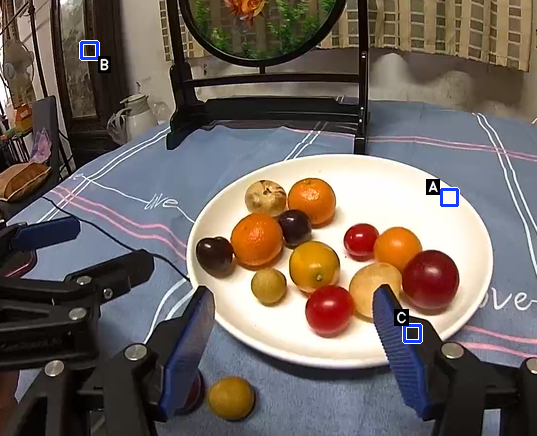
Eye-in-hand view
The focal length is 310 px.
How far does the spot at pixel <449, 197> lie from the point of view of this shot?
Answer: 0.260 metres
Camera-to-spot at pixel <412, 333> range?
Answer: 0.081 metres
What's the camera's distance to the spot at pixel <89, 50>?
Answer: 1.211 metres
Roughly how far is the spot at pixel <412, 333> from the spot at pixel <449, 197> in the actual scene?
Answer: 0.229 metres
